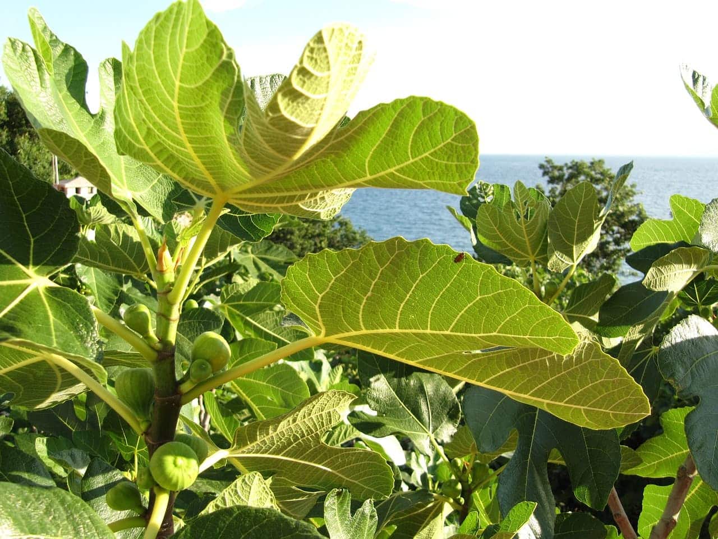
length estimate for the green stem at column 250, row 367: 92 mm
the unripe green fig at column 174, row 466 width, estimated: 29 mm
the small green fig at column 136, row 389 z distance from camera: 547 mm
the large green lobed leaf at column 459, row 327 longest dimension: 222 mm
